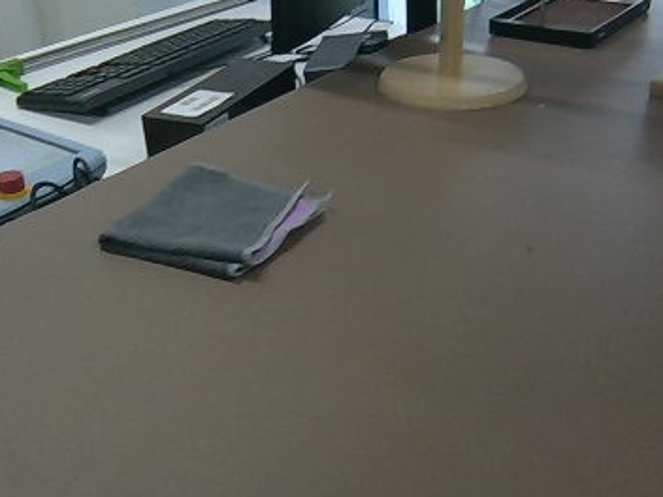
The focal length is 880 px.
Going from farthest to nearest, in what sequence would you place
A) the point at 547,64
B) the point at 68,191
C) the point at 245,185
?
the point at 547,64 > the point at 68,191 > the point at 245,185

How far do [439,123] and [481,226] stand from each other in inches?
8.09

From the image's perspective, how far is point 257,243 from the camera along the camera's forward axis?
23.04 inches

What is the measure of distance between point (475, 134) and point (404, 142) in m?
0.065

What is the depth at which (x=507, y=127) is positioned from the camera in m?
0.790

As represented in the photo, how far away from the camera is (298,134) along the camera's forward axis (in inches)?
31.07

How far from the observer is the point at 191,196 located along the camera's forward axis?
0.653 meters

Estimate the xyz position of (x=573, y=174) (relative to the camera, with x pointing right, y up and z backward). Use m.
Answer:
(0.192, 0.059, -0.696)

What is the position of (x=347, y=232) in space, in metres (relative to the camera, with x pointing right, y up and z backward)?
(0.011, 0.011, -0.623)

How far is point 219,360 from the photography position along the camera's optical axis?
0.493m

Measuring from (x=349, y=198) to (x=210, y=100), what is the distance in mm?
377

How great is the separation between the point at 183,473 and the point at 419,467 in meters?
0.111

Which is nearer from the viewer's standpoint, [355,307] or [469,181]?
[355,307]

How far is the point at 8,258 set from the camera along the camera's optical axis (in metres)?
0.603

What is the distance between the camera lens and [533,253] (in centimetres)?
58.7

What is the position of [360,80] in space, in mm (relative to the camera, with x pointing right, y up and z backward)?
(31, 177, -918)

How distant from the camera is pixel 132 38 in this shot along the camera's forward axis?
4.806 ft

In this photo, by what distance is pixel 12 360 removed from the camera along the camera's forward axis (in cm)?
50.0

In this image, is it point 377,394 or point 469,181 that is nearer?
point 377,394

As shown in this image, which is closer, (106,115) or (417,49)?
(417,49)

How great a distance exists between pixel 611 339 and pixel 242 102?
0.597 meters

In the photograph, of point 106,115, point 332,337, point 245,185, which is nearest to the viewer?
point 332,337

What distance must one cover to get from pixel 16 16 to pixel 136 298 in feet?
7.322
